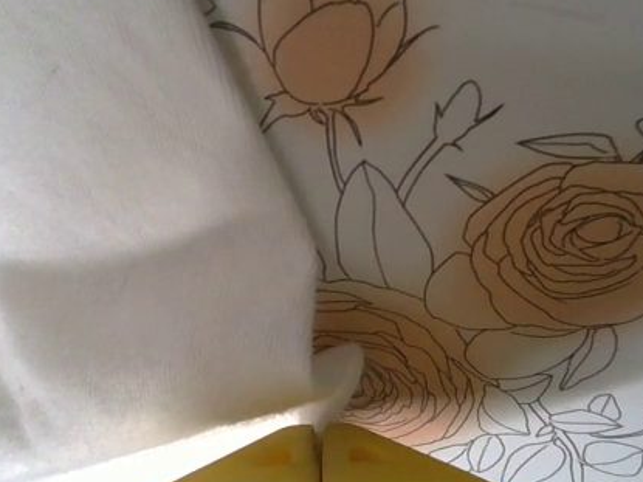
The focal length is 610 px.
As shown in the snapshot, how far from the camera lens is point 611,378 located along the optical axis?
8.4 cm

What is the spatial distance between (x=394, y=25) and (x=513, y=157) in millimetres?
20

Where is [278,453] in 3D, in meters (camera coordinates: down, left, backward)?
(0.028, 0.006, -0.081)

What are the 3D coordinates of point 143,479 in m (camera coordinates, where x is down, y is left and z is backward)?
(0.045, 0.034, -0.115)

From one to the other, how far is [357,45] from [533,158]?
0.023 metres

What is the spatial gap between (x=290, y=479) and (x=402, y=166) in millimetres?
40

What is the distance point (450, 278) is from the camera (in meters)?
0.079

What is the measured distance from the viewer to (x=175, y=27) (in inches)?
2.53

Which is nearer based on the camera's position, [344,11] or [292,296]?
[344,11]

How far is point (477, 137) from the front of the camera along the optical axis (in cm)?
6.6

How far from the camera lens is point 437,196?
72mm

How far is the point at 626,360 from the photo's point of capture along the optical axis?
0.266 ft

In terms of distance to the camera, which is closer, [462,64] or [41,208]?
[462,64]

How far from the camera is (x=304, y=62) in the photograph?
0.065 m

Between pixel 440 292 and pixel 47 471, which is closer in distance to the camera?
pixel 440 292

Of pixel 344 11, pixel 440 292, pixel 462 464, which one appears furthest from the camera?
pixel 462 464

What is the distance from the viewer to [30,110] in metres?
0.075

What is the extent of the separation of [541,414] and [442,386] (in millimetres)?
15

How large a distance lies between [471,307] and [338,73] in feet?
0.121

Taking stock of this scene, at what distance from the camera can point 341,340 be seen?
92mm

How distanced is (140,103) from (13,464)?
0.088 metres

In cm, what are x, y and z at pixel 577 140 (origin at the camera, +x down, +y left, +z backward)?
(-1.1, -2.7, -6.4)

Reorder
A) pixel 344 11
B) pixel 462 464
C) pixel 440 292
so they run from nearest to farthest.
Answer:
pixel 344 11, pixel 440 292, pixel 462 464
